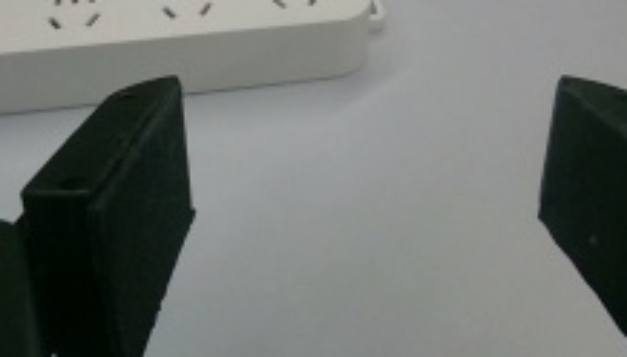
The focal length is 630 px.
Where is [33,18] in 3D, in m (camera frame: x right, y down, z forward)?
(-0.106, -0.061, 0.235)

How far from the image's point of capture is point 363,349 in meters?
0.197

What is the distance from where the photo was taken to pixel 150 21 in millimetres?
236

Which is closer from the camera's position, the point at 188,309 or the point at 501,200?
the point at 188,309

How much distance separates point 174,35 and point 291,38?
0.045m

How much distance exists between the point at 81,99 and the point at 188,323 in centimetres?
10.3

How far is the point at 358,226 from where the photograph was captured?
0.224 meters

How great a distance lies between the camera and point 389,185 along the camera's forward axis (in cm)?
23.4

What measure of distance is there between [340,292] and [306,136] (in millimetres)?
68

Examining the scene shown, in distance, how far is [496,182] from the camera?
0.775ft

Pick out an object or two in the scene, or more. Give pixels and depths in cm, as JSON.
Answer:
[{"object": "power strip", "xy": [99, 21], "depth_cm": 23.5}]

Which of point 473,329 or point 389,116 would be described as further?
point 389,116

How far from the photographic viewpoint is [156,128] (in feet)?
0.302

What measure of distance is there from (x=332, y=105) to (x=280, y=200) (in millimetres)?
51

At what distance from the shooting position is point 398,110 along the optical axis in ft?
0.840

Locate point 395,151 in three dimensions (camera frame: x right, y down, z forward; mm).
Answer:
(32, -11, 244)

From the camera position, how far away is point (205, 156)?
24.0 cm

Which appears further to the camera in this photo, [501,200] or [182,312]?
[501,200]
